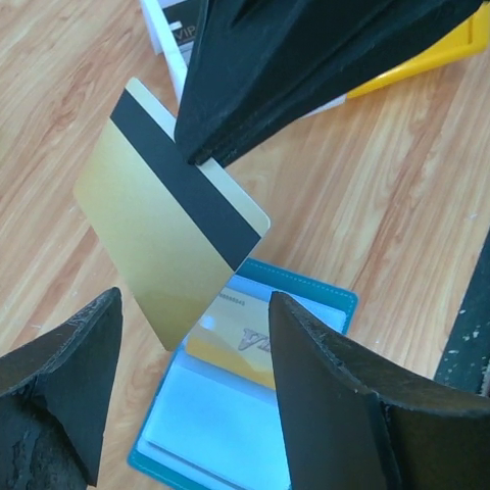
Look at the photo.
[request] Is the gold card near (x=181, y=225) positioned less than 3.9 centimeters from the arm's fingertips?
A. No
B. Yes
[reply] B
